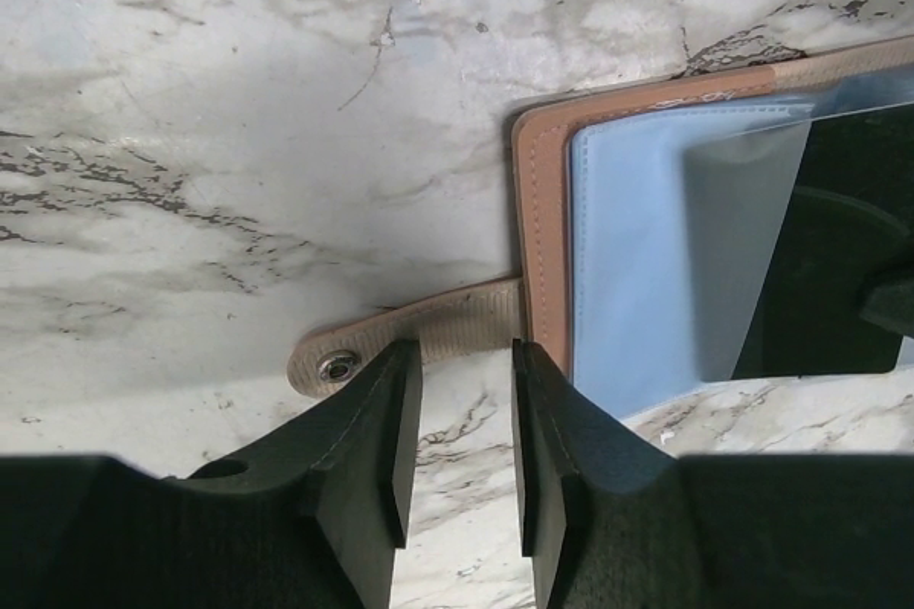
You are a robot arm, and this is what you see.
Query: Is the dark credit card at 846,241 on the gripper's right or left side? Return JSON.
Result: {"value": "right"}
